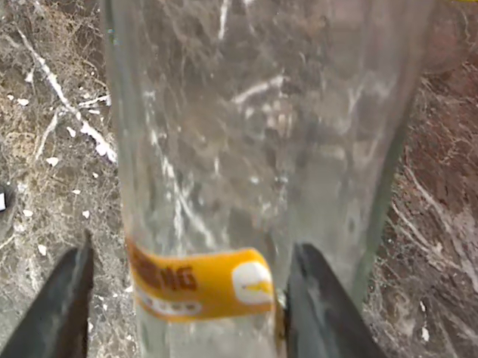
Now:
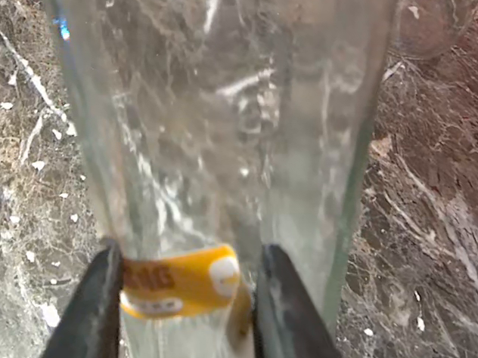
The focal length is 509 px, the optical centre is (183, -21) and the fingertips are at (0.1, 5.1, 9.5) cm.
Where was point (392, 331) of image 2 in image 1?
[396, 340]
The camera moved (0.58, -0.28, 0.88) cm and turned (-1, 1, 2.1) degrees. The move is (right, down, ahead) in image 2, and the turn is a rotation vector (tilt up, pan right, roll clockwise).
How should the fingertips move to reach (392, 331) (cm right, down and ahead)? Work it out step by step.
Same point in image 1: (396, 340)
Lens distortion: small, but non-square pixels can throw off triangulation
Estimated depth ≈ 28.2 cm
Right of the camera ≈ 11.6 cm
Down from the camera ≈ 18.2 cm
From the fingertips = (right, down, depth) − fingertips = (11.6, 18.2, 28.2) − (0.1, 5.1, 9.5) = (11.5, 13.1, 18.7) cm
Is that point where the fingertips would close? no
